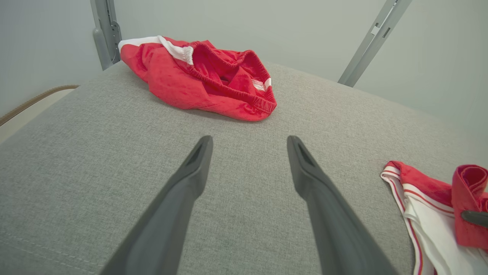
With fingers that open to 6 in, is the garment at pixel (202, 77) narrow enough for the gripper to close around it? Answer yes or no. Answer: yes
On screen, must the garment at pixel (202, 77) move down or up to reach the grey cushion at pixel (90, 159)? Answer: down
In the picture, would the grey cushion at pixel (90, 159) be moved right or left to get to the garment at pixel (202, 77)? Answer: right
